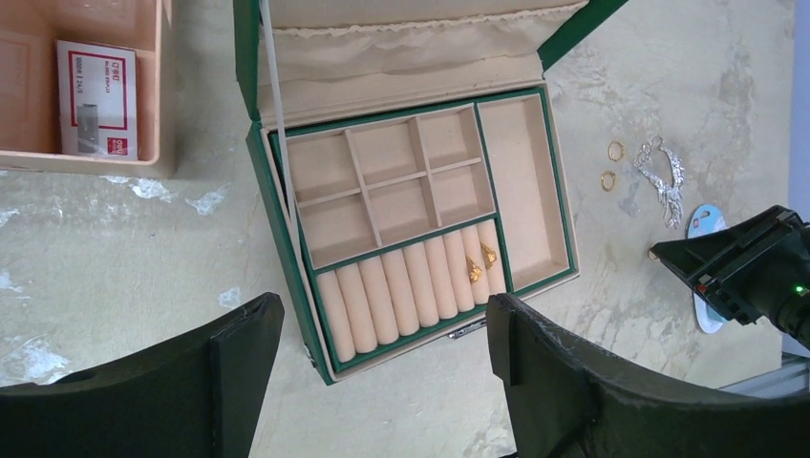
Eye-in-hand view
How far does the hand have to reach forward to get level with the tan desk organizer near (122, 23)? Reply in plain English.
Moving straight along its axis, the tool tip reaches the level of the tan desk organizer near (122, 23) after 0.162 metres.
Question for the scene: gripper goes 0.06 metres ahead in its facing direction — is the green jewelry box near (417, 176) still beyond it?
yes
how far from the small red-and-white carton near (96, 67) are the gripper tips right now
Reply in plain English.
From the end effector fingertips to the small red-and-white carton near (96, 67) it is 0.230 metres.
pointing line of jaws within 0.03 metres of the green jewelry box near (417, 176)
no
